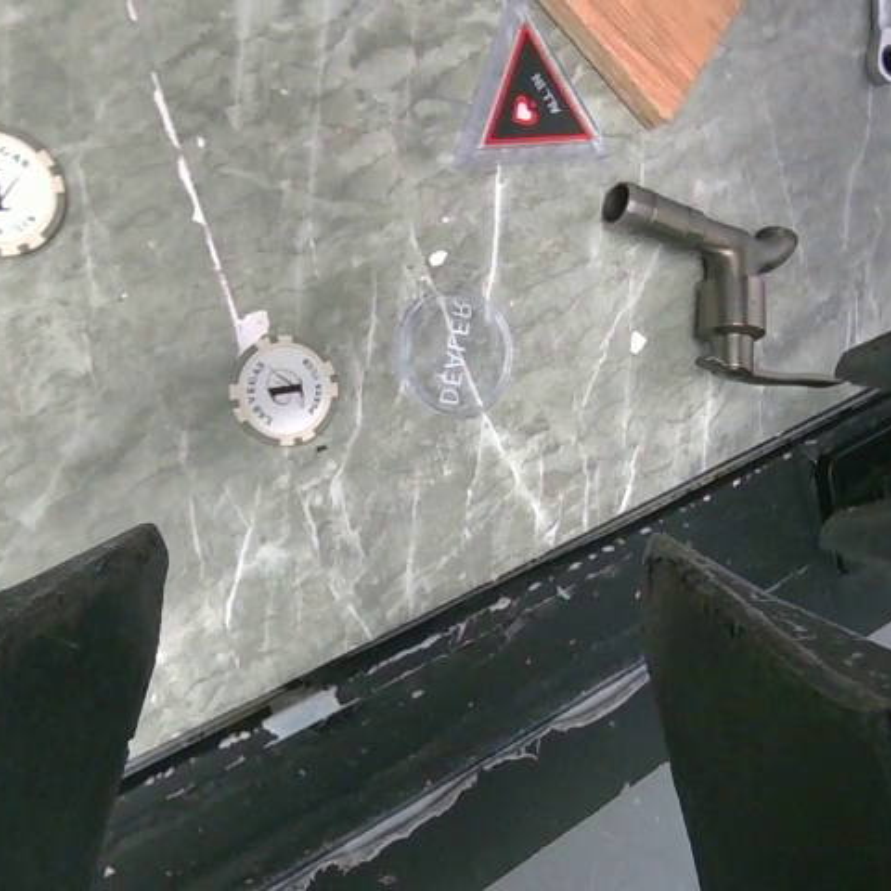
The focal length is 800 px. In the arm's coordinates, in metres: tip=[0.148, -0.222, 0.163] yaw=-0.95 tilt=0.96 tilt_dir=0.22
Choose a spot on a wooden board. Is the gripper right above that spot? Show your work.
Wooden board: at (646, 41)
Going straight down, the gripper lands at: (207, 483)
Error right in the picture ≈ 0.177 m
Error up in the picture ≈ 0.186 m
Picture right, in the arm's axes = (cos(yaw), sin(yaw)) = (cos(-0.95), sin(-0.95)) = (0.582, -0.813)
Picture up, in the arm's axes = (-sin(yaw), cos(yaw)) = (0.813, 0.582)
Move = error right × picture right + error up × picture up = 0.177 × (0.582, -0.813) + 0.186 × (0.813, 0.582) = (0.254, -0.036) m
Target = tip + move = (0.148, -0.222) + (0.254, -0.036) = (0.402, -0.258) m
Length of the move = √(0.254² + (-0.036)²) = 0.257 m
Lined up (within 0.02 m)? 0.257 ≥ 0.02, so no
